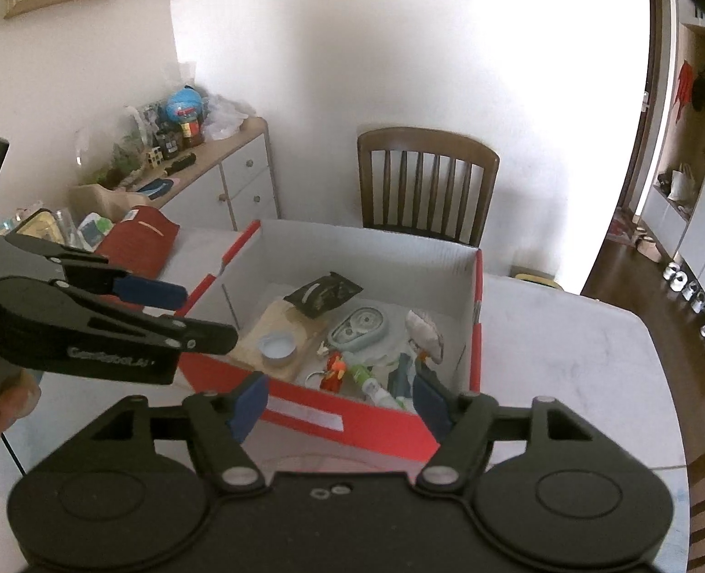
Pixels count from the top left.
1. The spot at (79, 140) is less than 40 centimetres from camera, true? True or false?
false
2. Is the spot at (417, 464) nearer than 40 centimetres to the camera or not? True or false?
true
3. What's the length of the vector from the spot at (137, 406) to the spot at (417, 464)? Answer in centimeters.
27.6 centimetres
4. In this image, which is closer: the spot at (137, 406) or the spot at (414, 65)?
the spot at (137, 406)
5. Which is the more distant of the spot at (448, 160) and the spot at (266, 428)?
the spot at (448, 160)
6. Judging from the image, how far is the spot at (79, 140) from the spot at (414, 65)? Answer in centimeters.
95.7 centimetres
